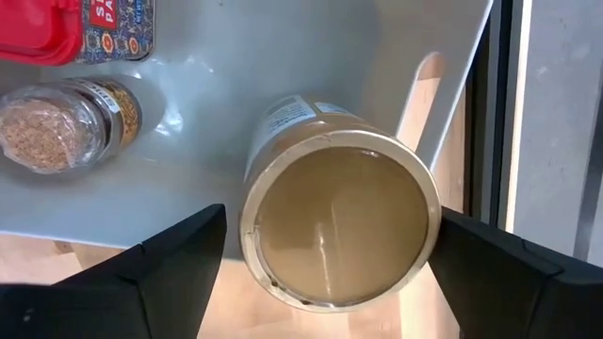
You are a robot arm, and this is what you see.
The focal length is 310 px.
Operator: Poking the tan jar @ column 342, row 212 so it drifts away from the small spice jar @ column 70, row 119: left or right side, as the camera sees it?
Robot: Left.
Operator: If the tan jar @ column 342, row 212 and the small spice jar @ column 70, row 119 swapped places, which one would move rightward in the picture, the small spice jar @ column 70, row 119 or the tan jar @ column 342, row 212?
Robot: The small spice jar.
Operator: Which is safer from a crop that removes the top part of the photo, the tan jar @ column 342, row 212 or the small spice jar @ column 70, row 119?
Robot: The tan jar.
Operator: When handing tools across in bottom-to-top image order, which of the tan jar @ column 342, row 212 or the small spice jar @ column 70, row 119 passes over last?
Robot: The small spice jar.
